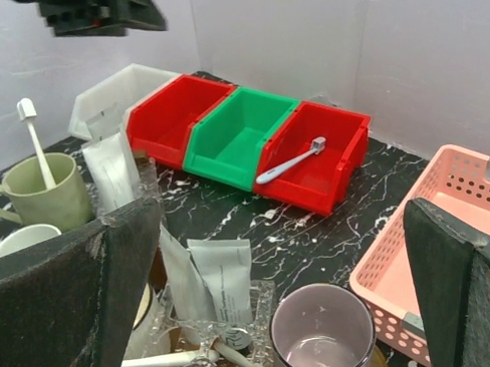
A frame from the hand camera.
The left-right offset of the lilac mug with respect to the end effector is 30 millimetres right.
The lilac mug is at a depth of 423 millimetres.
